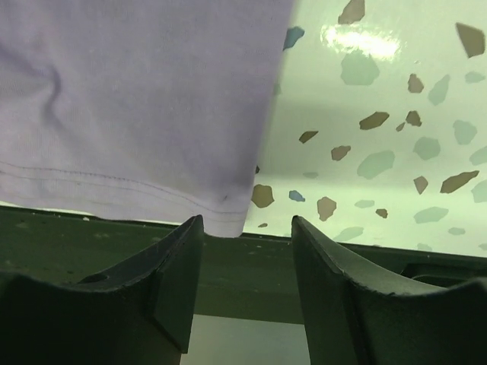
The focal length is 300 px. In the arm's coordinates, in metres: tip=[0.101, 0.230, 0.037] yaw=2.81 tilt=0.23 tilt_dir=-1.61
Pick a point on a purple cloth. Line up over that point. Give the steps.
Purple cloth: pixel (134, 100)
Spot straight below the gripper: (250, 185)
Gap right in the image ~ -0.056 m
Gap up in the image ~ 0.051 m
Image right, in the arm's axes = (cos(yaw), sin(yaw)) = (cos(2.81), sin(2.81)) = (-0.946, 0.326)
Image up, in the arm's axes = (-sin(yaw), cos(yaw)) = (-0.326, -0.946)
Move = gap right * image right + gap up * image up = -0.056 * (-0.946, 0.326) + 0.051 * (-0.326, -0.946) = (0.036, -0.067) m
New position = tip + move = (0.101, 0.230) + (0.036, -0.067) = (0.137, 0.163) m
Distance to move = sqrt(0.036**2 + (-0.067)**2) = 0.076 m
Lined up to begin with (within 0.02 m)? 0.076 >= 0.02, so no
